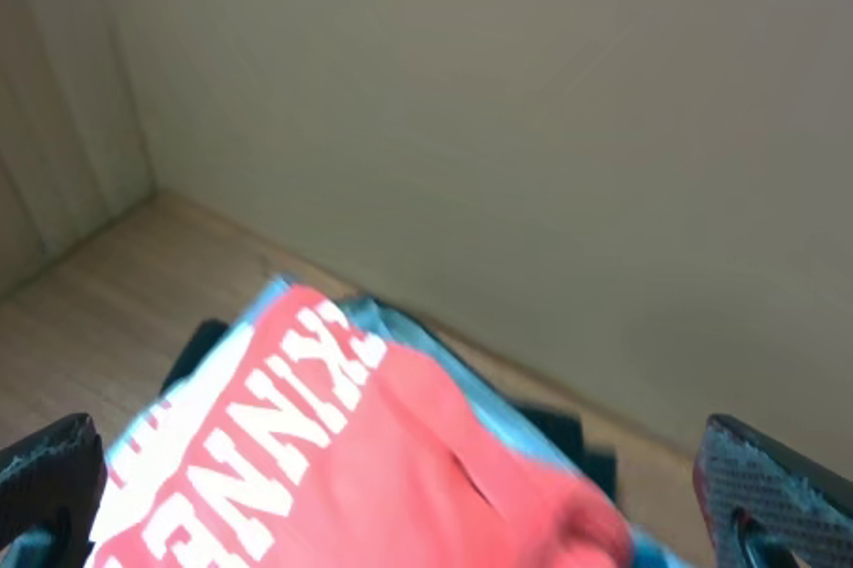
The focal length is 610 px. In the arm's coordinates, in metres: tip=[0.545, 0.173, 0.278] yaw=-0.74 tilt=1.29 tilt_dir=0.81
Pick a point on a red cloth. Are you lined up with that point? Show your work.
Red cloth: pixel (355, 474)
Going straight down, the gripper lands: below the image
Error right in the image: about -0.008 m
Error up in the image: about 0.066 m
Image right, in the arm's axes = (cos(yaw), sin(yaw)) = (cos(-0.74), sin(-0.74)) = (0.738, -0.674)
Image up, in the arm's axes = (-sin(yaw), cos(yaw)) = (0.674, 0.738)
Move = error right * image right + error up * image up = -0.008 * (0.738, -0.674) + 0.066 * (0.674, 0.738) = (0.039, 0.054) m
Target = tip + move = (0.545, 0.173) + (0.039, 0.054) = (0.584, 0.227) m
Distance to move = sqrt(0.039^2 + 0.054^2) = 0.067 m
Lined up (within 0.02 m)? 0.067 >= 0.02, so no
